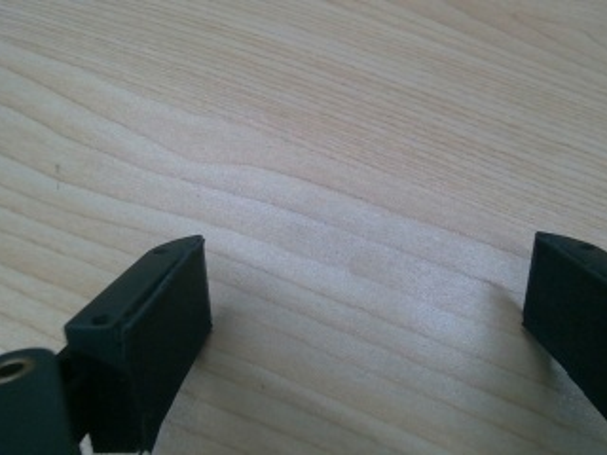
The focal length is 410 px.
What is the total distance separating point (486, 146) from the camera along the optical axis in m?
0.129

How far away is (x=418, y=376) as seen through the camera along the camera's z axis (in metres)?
0.100

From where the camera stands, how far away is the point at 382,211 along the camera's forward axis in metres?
0.121

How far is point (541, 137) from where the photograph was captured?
0.426 ft

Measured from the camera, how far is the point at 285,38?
0.513ft

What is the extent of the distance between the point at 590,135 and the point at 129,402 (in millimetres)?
150

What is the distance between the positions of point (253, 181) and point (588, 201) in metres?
0.102

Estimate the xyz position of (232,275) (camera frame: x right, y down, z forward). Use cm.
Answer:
(-1.9, 1.3, 11.4)

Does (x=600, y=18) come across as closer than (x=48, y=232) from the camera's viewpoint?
No

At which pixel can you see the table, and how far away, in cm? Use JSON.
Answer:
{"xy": [359, 122], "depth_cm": 13.6}

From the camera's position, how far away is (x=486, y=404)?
0.097m

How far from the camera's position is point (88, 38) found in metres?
0.160

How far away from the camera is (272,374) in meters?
0.102

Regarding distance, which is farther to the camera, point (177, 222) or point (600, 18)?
point (600, 18)

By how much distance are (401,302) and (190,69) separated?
11.0 cm

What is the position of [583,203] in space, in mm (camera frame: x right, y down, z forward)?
(85, -7, 118)

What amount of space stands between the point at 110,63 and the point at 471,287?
0.145 m
